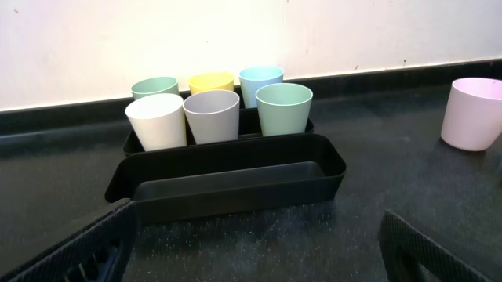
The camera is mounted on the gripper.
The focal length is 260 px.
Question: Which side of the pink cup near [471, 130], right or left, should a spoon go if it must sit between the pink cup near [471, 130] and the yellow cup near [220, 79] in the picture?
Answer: Left.

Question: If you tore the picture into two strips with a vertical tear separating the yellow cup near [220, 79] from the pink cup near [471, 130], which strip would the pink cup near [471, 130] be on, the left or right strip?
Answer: Right.

